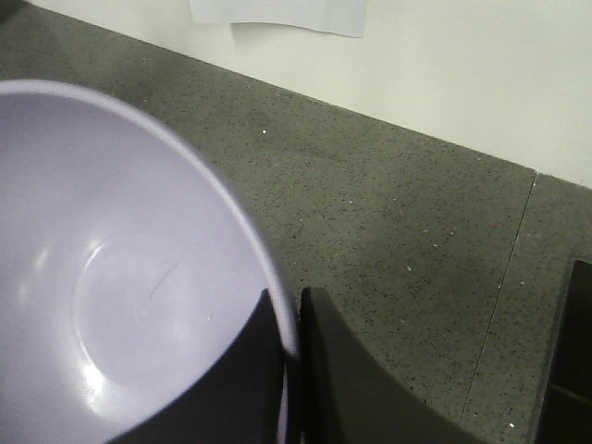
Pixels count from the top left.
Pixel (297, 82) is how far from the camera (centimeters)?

65.7 centimeters

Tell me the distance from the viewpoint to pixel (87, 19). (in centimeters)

78.8 centimeters

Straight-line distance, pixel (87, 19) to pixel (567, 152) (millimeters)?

758 millimeters

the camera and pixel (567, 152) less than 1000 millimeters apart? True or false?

True

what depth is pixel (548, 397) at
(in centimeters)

42.8 centimeters

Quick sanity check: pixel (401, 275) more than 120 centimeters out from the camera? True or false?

False

